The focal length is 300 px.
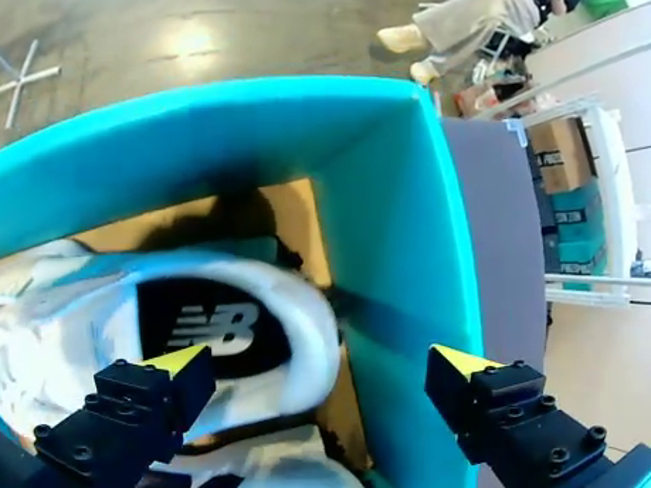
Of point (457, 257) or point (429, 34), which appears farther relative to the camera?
point (429, 34)

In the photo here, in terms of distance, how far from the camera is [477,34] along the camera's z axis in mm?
879

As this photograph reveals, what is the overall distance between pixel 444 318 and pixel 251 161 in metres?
0.113

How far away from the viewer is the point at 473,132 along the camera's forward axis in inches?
11.78

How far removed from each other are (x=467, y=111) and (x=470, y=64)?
0.453 meters

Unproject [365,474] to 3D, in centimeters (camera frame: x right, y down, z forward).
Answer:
(4.1, 23.2, 23.3)

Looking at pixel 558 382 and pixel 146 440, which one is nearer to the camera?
pixel 146 440

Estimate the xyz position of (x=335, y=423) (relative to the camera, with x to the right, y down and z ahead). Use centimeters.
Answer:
(0.9, 15.6, 22.7)

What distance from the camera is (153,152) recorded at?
0.089 m

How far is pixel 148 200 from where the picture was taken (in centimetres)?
15.0

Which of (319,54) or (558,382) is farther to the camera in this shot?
(558,382)

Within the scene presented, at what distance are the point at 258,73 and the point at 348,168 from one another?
1058 mm

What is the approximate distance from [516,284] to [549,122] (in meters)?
0.997

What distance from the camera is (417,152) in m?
0.105

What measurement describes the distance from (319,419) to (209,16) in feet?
4.534

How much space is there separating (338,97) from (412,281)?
0.274 feet

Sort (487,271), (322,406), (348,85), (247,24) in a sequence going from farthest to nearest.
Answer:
(247,24), (487,271), (322,406), (348,85)

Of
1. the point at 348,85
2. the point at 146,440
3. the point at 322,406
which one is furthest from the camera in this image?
the point at 322,406

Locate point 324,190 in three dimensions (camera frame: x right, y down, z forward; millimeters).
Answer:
(-1, -36, 200)

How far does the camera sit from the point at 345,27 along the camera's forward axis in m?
1.119

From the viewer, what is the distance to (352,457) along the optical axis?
23.2cm

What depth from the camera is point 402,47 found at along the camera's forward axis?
1.049 m

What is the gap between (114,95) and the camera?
0.796 meters
